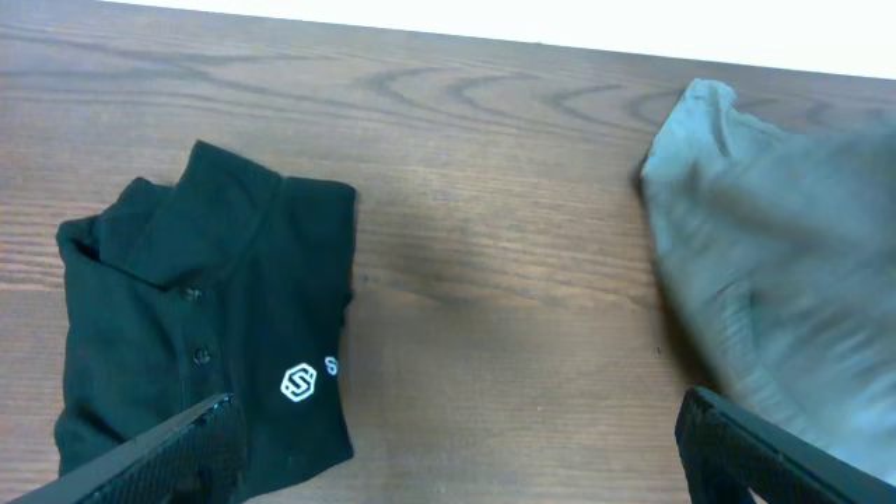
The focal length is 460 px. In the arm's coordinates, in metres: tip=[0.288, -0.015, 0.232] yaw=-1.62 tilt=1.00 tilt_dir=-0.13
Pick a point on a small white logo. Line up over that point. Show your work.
Small white logo: at (297, 387)
Spot straight below the gripper: (397, 489)
Offset right in the picture ≈ -0.069 m
Offset up in the picture ≈ 0.055 m
Picture right, in the arm's axes = (cos(yaw), sin(yaw)) = (cos(-1.62), sin(-1.62)) = (-0.049, -0.999)
Picture up, in the arm's axes = (-sin(yaw), cos(yaw)) = (0.999, -0.049)
Move = offset right × picture right + offset up × picture up = -0.069 × (-0.049, -0.999) + 0.055 × (0.999, -0.049) = (0.058, 0.066) m
New position = tip + move = (0.288, -0.015) + (0.058, 0.066) = (0.346, 0.051) m
Distance to move = √(0.058² + 0.066²) = 0.088 m
Lined up before the move (within 0.02 m)? 0.088 ≥ 0.02, so no
